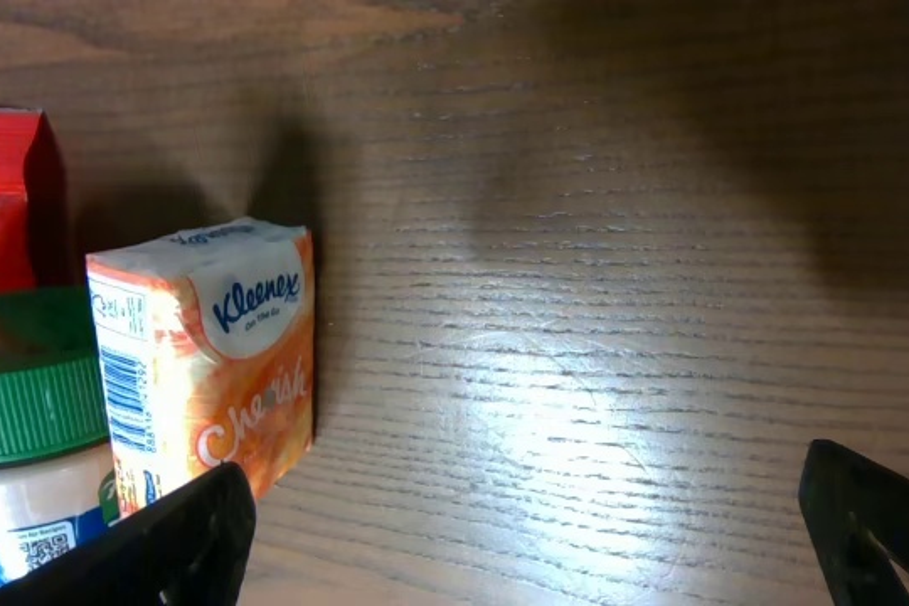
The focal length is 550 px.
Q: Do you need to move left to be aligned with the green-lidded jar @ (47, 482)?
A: yes
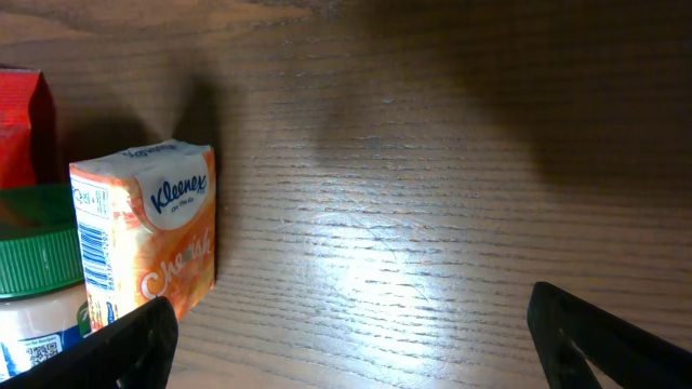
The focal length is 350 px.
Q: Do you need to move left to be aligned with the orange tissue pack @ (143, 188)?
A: yes
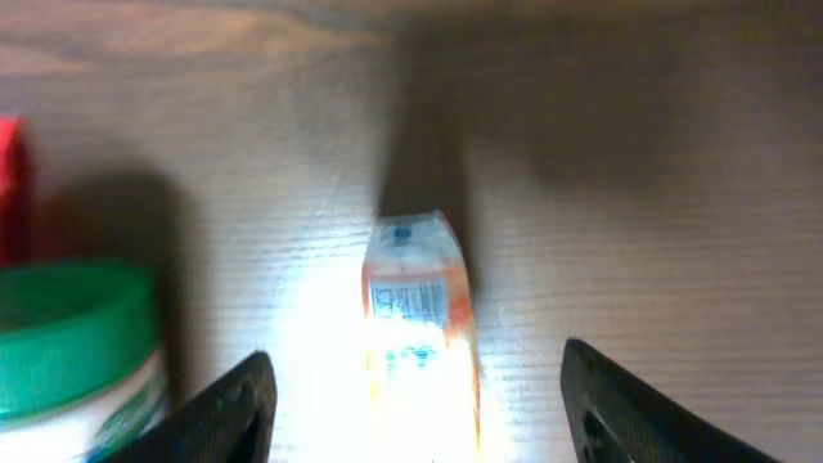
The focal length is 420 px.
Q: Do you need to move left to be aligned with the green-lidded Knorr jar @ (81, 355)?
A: yes
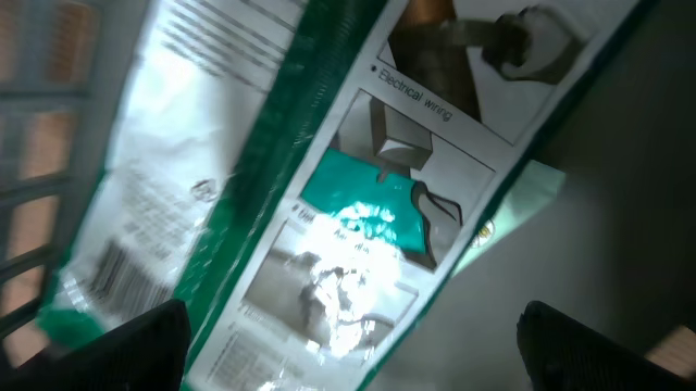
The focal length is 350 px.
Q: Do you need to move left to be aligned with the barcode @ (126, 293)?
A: yes
